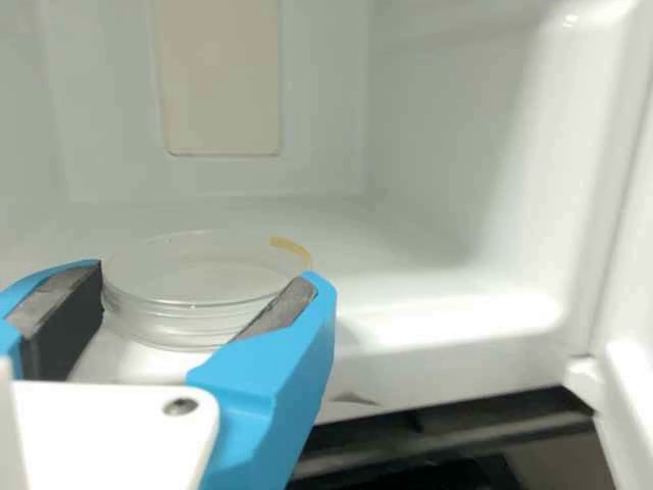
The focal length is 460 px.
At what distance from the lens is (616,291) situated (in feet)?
0.636

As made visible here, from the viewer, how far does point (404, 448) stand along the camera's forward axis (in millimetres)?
199

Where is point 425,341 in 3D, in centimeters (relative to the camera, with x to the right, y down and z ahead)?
(4.2, 4.1, 19.4)

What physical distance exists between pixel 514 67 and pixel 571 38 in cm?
3.5

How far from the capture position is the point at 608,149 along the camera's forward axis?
18.3 centimetres

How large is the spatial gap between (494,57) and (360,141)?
0.180 meters

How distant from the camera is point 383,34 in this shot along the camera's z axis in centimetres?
36.1

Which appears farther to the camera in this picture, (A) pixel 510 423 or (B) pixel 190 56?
(B) pixel 190 56

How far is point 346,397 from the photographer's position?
0.621ft

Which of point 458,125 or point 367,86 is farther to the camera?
point 367,86

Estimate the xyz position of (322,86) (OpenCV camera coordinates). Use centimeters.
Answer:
(-0.3, -13.3, 38.8)

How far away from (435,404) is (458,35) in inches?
8.06

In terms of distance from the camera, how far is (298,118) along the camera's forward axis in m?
0.394

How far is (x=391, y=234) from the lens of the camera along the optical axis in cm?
31.9

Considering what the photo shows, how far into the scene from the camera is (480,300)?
225mm

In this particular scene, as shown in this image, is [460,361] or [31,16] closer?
[460,361]

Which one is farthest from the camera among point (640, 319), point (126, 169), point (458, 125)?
point (126, 169)

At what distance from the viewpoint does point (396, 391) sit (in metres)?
0.194

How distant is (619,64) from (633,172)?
0.042 metres

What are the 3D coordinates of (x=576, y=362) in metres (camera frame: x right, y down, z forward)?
(0.115, 0.054, 0.212)

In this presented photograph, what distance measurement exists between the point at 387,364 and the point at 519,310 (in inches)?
2.75

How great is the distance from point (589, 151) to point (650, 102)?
27 mm

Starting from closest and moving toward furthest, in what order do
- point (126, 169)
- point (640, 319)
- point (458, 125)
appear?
point (640, 319)
point (458, 125)
point (126, 169)
